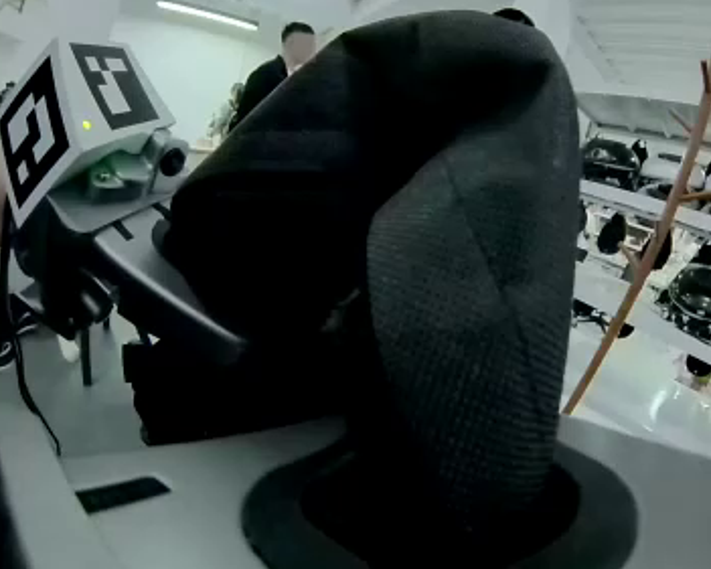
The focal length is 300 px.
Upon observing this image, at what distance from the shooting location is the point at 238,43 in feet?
10.963

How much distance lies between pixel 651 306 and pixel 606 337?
1.696 feet

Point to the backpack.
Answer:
(468, 280)

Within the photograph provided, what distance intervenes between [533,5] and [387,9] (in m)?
1.801

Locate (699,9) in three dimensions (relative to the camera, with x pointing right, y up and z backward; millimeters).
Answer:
(1994, 1758, -631)

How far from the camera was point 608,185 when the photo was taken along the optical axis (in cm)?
91.3

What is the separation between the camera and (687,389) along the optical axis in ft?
3.132

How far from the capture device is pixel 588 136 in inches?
52.15

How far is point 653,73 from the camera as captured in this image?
161.7 centimetres

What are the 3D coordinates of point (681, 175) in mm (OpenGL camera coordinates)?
(758, 254, -427)

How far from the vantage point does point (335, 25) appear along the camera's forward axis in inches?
115.97

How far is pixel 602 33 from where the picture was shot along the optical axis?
1513 mm

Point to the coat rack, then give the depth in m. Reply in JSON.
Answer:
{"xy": [667, 221], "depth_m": 0.482}

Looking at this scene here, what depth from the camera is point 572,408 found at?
0.808 m

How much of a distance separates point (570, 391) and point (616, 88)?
51.68 inches

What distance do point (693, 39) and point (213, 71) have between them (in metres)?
5.001
